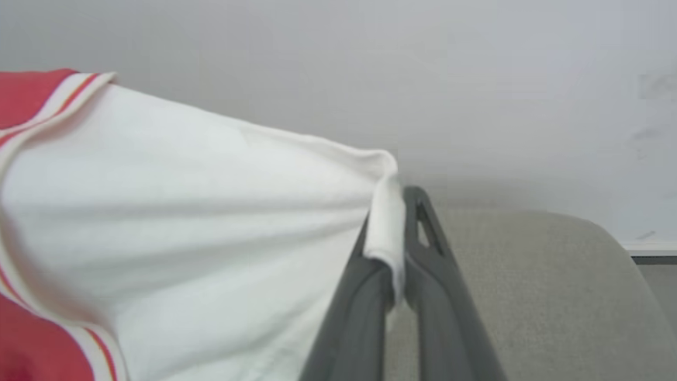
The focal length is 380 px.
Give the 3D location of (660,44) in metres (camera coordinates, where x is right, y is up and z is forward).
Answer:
(0.382, 0.174, 0.391)

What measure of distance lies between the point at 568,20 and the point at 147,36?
477mm

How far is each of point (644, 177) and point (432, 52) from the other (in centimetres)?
42.4

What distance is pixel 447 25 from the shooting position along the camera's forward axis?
1.335 ft

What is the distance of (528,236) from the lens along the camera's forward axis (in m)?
0.411

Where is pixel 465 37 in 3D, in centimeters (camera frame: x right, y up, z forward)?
(14.5, 17.5, 41.4)

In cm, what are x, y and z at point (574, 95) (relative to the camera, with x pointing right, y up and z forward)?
(30.6, 12.5, 45.2)

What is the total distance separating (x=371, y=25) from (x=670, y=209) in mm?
617

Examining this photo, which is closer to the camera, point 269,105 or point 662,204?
point 269,105

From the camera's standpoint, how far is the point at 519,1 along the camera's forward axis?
1.243 feet

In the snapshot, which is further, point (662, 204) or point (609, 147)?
point (662, 204)

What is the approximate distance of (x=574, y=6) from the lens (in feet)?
1.227

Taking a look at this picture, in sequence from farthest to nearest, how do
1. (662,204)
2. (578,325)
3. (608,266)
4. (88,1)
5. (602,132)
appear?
(662,204) > (602,132) > (88,1) > (608,266) > (578,325)

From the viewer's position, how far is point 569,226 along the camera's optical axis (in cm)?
42.5

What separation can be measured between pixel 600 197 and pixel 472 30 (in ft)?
1.273

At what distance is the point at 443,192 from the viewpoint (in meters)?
0.599

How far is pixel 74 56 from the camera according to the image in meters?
0.488

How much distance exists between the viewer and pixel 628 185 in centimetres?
55.6

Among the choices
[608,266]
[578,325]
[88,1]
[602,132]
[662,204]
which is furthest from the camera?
[662,204]

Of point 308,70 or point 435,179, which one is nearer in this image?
point 308,70

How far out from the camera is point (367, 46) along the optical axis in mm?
436

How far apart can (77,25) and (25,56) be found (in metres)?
0.095

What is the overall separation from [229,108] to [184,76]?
0.206ft
